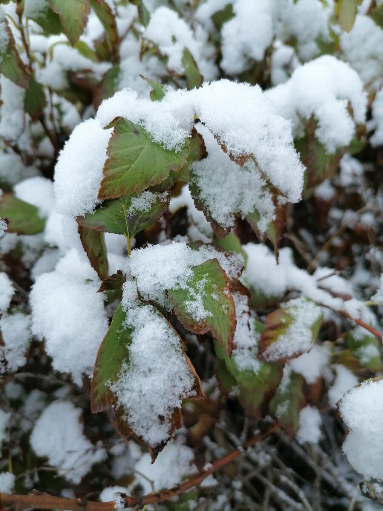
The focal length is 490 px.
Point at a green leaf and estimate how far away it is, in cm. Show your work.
Position in the image: (207, 304)
Endpoints: (195, 266), (230, 355)
Apparent size = √((230 - 195)² + (355 - 266)²) = 96 px
Actual size ≈ 3.8 cm
Distance from the camera = focal length × actual size / apparent size = 490 × 3.8 / 96 = 19.4 cm
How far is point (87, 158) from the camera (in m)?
0.209
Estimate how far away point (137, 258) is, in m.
0.212
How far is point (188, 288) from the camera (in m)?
0.198
